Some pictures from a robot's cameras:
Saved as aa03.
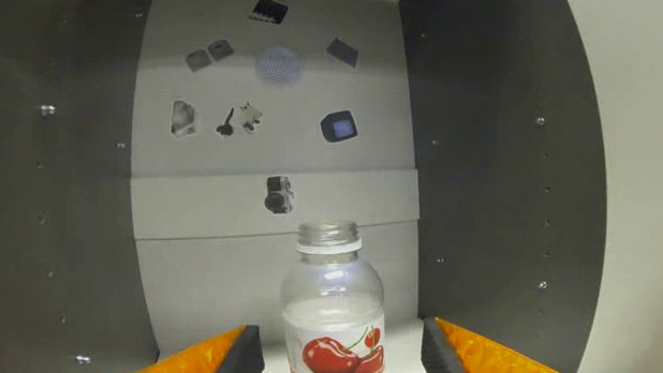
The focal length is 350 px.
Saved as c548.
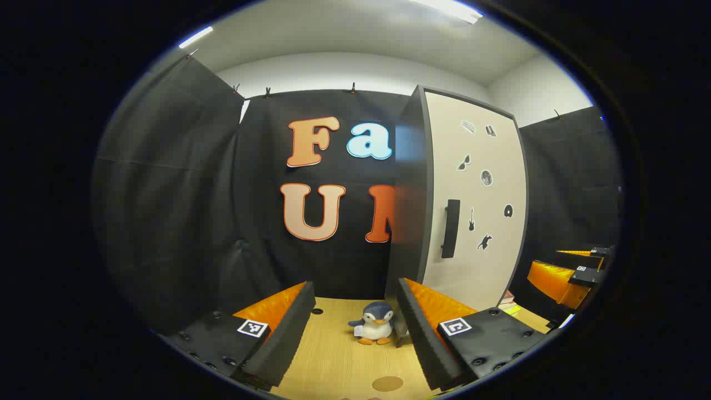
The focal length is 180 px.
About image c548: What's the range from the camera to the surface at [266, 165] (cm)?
Approx. 86.2 cm.
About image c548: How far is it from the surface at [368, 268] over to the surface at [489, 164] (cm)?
Approx. 74.9 cm.
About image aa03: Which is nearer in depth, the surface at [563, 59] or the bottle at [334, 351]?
The bottle at [334, 351].
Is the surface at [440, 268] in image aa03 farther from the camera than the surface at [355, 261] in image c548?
Nope.
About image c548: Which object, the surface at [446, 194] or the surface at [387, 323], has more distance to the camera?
The surface at [387, 323].
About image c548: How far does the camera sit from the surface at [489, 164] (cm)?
Approx. 37.0 cm.
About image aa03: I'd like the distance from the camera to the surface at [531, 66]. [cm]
Approx. 25.2 cm.
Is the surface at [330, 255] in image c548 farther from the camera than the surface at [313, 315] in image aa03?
Yep.
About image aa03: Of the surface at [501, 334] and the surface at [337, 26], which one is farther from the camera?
The surface at [337, 26].
